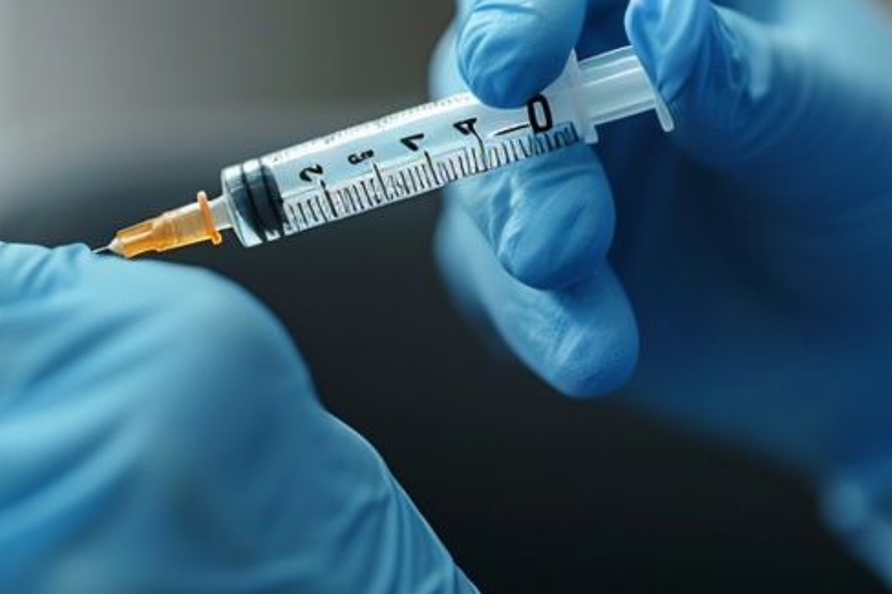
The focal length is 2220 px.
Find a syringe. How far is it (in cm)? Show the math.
Location: (401, 158)
Edge pixels: (110, 245), (647, 81)
Apparent span = √((647 - 110)² + (245 - 81)²) = 561 px
Actual span ≈ 9.3 cm
Distance from the camera = focal length · actual span / apparent span = 2220 · 9.3 / 561 = 36.8 cm
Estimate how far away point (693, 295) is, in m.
0.44
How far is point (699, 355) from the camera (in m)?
0.45
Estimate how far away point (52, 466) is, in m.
0.29
